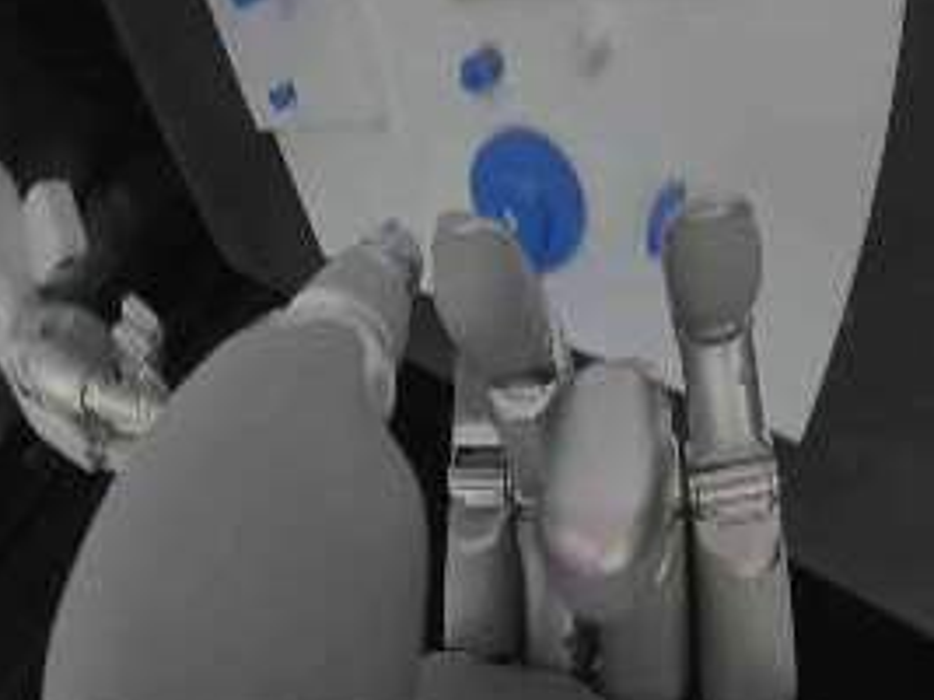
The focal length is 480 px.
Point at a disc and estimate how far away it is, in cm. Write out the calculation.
Position in the image: (522, 190)
Endpoints: (481, 144), (583, 240)
Span in the image = sqrt((583 - 481)^2 + (240 - 144)^2) = 140 px
True span: about 5.9 cm
Depth = focal length * true span / span in the image = 480 * 5.9 / 140 = 20.2 cm
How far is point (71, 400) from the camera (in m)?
0.259
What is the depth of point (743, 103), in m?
0.135
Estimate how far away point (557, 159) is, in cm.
19.4
